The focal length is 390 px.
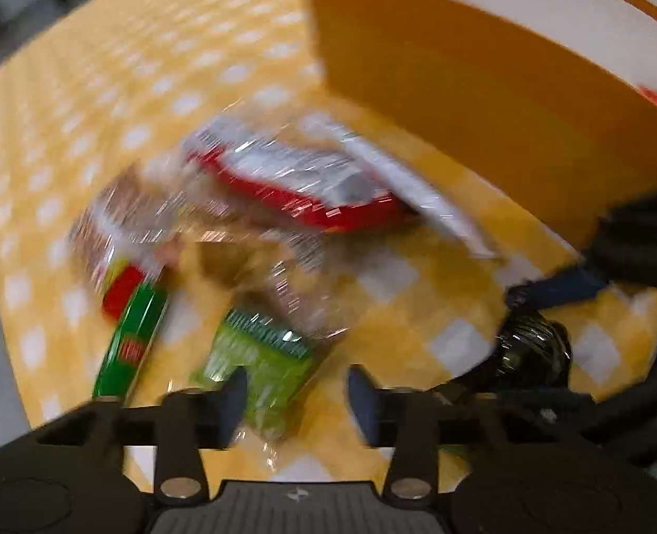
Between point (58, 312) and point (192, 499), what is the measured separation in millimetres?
244

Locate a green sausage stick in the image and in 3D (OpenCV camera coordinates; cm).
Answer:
[132,338], at (-11.1, 4.0, 20.0)

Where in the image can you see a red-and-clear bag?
[300,183]

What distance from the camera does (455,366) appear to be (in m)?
0.189

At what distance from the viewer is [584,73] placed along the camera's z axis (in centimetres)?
13.4

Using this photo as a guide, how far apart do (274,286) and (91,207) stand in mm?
146

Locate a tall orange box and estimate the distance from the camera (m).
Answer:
(479, 89), 0.195 m

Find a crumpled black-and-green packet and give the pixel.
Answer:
(531, 351)

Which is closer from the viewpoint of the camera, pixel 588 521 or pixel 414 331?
pixel 588 521

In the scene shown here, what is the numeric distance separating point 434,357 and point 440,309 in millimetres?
27

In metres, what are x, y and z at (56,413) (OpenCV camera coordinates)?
(-0.172, 0.093, 0.192)

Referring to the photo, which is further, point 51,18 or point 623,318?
point 51,18

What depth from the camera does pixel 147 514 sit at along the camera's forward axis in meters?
0.049

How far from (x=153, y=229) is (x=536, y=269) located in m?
0.229

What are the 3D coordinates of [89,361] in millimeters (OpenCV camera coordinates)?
(-150, 59, 208)

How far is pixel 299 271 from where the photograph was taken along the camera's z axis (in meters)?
0.186

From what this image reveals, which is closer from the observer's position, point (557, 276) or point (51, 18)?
point (557, 276)

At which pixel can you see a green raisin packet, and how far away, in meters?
[261,359], 0.174 meters

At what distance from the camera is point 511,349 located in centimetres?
15.9

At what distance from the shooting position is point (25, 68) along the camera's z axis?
20.68 inches

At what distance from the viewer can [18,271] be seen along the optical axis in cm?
25.5

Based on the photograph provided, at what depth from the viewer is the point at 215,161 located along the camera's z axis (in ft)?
0.637
